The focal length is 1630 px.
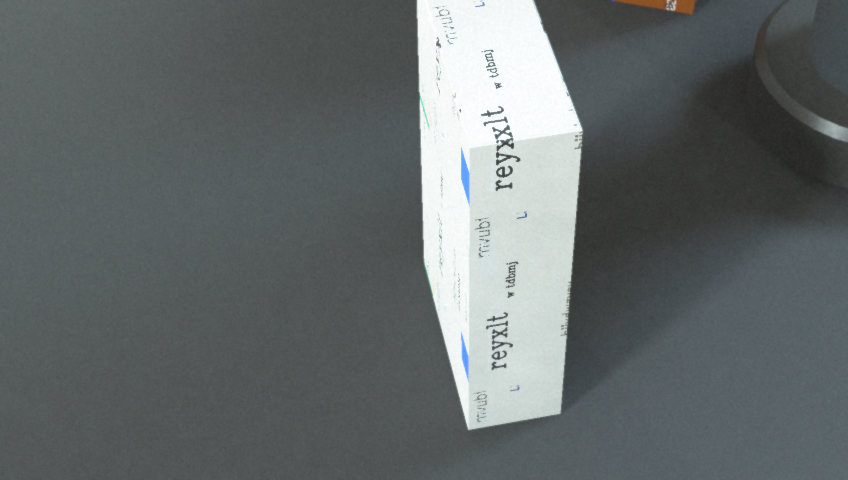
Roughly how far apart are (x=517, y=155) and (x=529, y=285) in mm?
68

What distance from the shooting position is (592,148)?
0.74 meters

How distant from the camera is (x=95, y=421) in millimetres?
647

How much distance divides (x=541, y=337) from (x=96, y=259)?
211 mm

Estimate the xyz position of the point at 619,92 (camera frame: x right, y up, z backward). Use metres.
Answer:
(0.092, 0.069, -0.766)

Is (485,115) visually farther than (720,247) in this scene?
No

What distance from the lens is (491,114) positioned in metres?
0.53

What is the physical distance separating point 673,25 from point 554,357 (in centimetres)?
24.5

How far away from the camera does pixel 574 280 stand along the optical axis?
0.69 m

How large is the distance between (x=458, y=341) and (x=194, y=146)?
18.8 cm

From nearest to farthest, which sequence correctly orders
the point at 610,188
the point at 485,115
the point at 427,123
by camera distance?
the point at 485,115 < the point at 427,123 < the point at 610,188

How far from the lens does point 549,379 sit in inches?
24.63

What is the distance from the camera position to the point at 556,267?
576mm

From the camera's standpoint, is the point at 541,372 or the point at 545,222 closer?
the point at 545,222

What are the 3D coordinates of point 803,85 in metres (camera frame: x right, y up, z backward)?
(0.167, 0.068, -0.716)

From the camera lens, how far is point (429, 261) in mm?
678

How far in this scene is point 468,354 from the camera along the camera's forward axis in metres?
0.60

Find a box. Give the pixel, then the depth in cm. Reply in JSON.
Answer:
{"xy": [498, 202], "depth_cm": 54.4}
